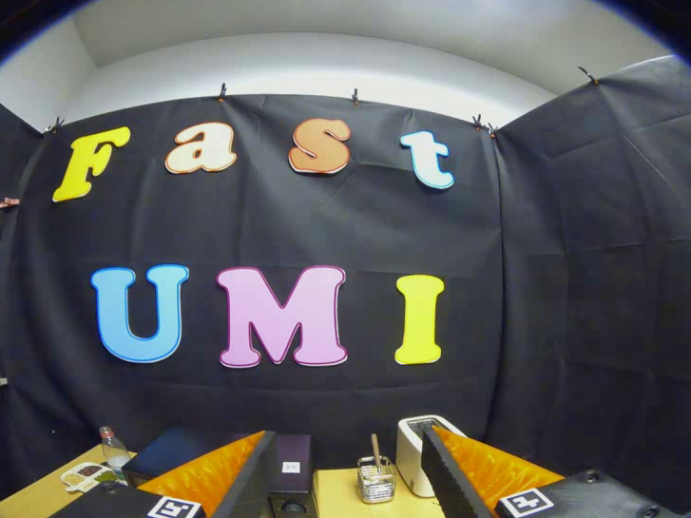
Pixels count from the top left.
* **depth reading for the bottle at column 113, row 446:** 39.1 cm
* **straight-line distance the bottle at column 113, row 446 to the dark toaster oven at column 292, row 495:** 41.4 cm
* **distance from camera to the dark toaster oven at column 292, row 495:** 33.3 cm
* **pixel column 104, row 196 / pixel column 395, row 357 distance:** 118.7 cm
* **closer: pixel column 210, row 130 or pixel column 394, row 94:** pixel column 210, row 130
